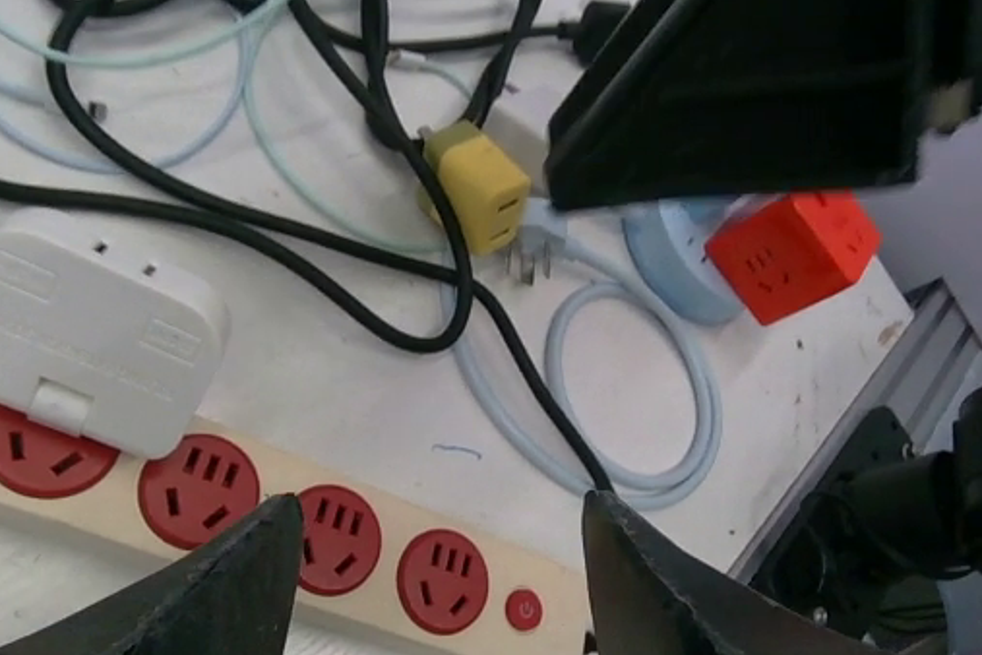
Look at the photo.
Prompt: If this were one lens of a stereo pair, which would show the smaller disparity between left and right images: the yellow plug @ (x=487, y=187) or the large white adapter @ (x=78, y=332)?
Response: the yellow plug

Prompt: Would the left-right distance between the large white adapter @ (x=78, y=332) and the yellow plug @ (x=487, y=187) start shrinking if the large white adapter @ (x=78, y=332) rolled toward the right of the picture?
Response: yes

Prompt: Would it be a mistake to describe the yellow plug @ (x=487, y=187) as being to the right of the large white adapter @ (x=78, y=332) in this photo?
Response: no

Prompt: Does the yellow plug @ (x=487, y=187) miss out on being the more distant of it and the large white adapter @ (x=78, y=332) from the lens?
Response: no

